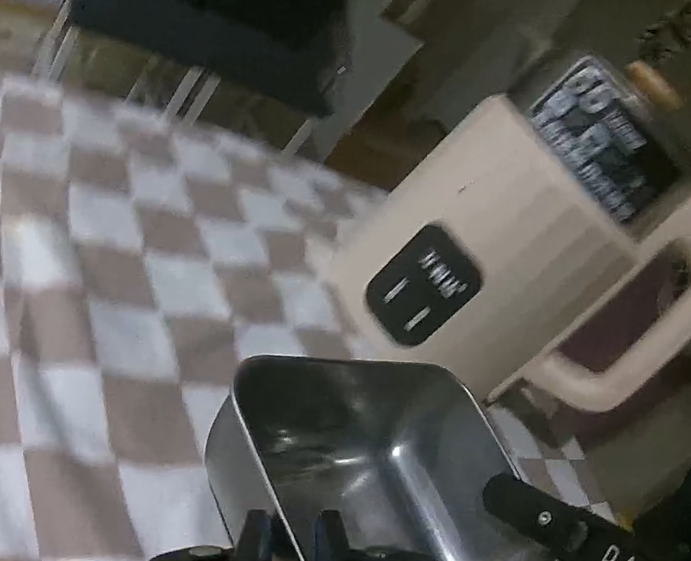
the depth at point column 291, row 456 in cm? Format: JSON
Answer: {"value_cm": 21.3}
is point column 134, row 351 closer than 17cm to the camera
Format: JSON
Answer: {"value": false}
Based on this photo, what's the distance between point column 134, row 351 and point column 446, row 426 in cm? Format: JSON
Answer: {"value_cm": 13.4}
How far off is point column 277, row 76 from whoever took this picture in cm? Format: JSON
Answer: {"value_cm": 165.9}
